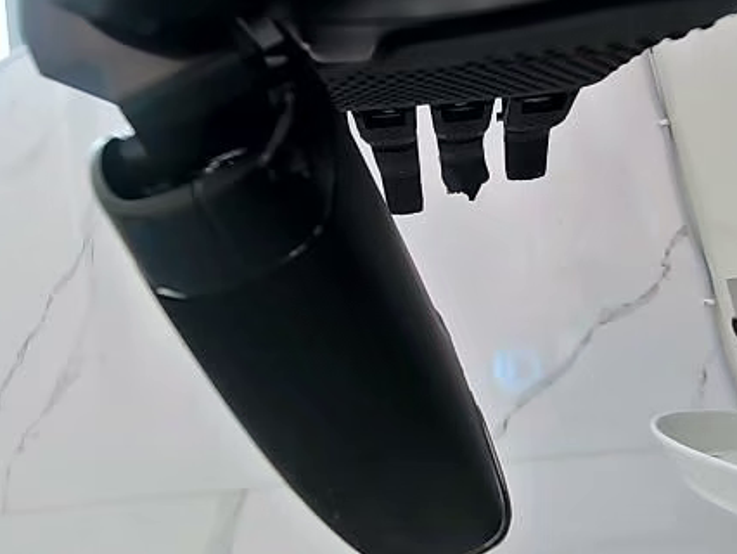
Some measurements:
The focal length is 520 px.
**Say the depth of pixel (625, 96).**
around 56.7 cm

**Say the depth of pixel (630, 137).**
around 56.3 cm

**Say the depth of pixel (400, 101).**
around 8.1 cm

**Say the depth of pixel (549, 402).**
around 58.3 cm

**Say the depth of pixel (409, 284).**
around 7.2 cm

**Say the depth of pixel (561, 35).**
around 5.5 cm

